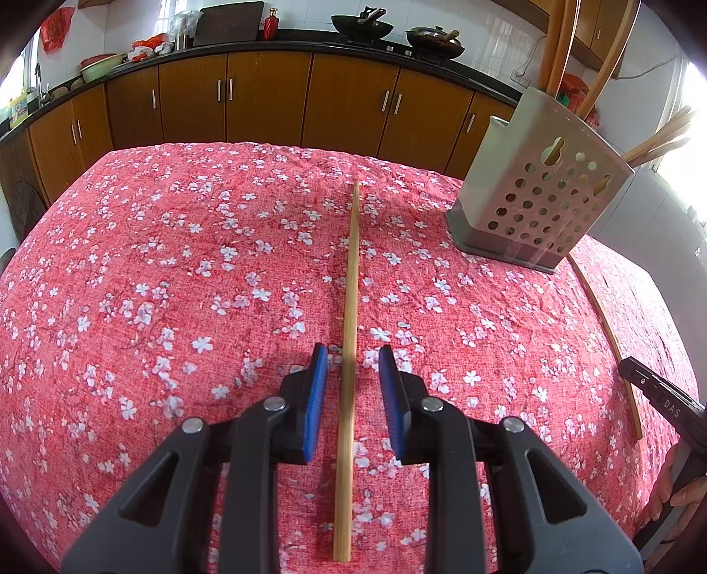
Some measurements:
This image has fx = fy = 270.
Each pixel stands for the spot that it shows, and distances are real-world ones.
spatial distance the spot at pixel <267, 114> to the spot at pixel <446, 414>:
1.349 m
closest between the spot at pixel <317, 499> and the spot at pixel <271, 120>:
the spot at pixel <317, 499>
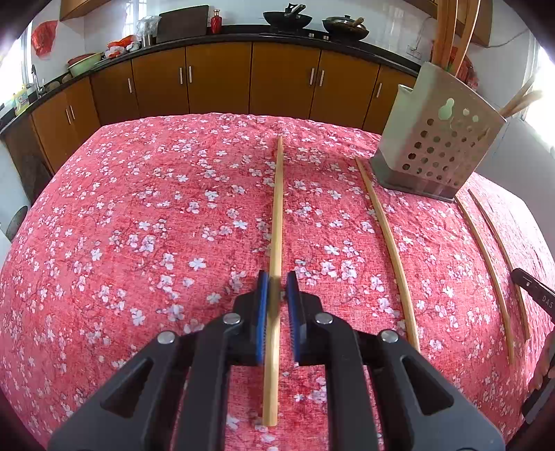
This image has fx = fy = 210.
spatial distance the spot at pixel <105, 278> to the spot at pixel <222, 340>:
0.117 m
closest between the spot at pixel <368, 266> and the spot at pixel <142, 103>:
the spot at pixel <368, 266>
